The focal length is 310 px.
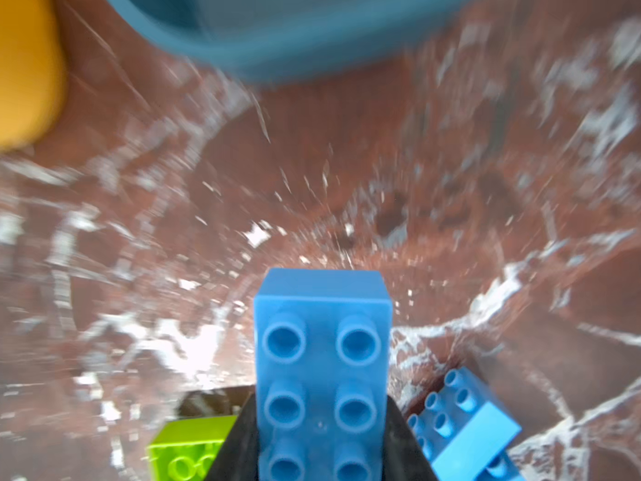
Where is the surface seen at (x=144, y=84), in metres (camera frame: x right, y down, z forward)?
(-0.098, -0.082, 0.169)

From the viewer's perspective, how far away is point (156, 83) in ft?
0.552

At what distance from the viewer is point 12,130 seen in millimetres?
157

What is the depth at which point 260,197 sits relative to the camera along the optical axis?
6.79 inches

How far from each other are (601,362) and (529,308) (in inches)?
1.85

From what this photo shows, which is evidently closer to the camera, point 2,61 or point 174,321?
point 2,61

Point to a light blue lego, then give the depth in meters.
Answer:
(323, 335), 0.070 meters

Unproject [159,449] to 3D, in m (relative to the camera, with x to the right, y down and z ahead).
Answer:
(-0.088, 0.107, 0.172)

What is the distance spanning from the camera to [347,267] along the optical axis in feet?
0.571

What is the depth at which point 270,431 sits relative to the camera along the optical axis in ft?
0.246

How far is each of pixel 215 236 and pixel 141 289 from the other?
0.055 meters

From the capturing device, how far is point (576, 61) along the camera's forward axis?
6.06 inches

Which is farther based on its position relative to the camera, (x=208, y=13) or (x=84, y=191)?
(x=84, y=191)

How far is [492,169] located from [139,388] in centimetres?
23.6

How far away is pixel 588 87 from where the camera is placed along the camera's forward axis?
155mm

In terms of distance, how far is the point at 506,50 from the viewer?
6.11 inches

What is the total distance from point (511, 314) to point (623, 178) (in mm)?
85

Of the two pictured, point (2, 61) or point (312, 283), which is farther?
point (2, 61)
